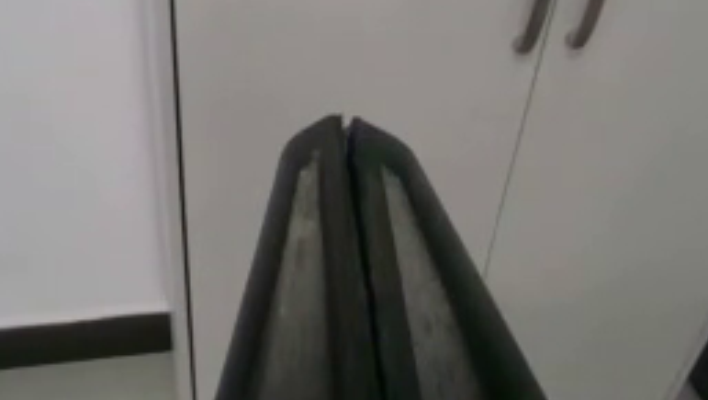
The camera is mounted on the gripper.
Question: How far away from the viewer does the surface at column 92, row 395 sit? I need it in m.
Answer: About 1.230 metres from the camera.

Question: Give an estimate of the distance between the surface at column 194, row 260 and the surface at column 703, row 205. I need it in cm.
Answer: Close to 48.6 centimetres.

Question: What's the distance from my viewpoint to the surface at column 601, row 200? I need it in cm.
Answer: The surface at column 601, row 200 sits about 83.9 centimetres away.

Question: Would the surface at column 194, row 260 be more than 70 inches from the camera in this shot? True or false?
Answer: false

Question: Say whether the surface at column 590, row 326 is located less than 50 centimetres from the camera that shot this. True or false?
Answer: false

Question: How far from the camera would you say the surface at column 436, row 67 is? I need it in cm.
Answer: Estimated at 67.8 centimetres.

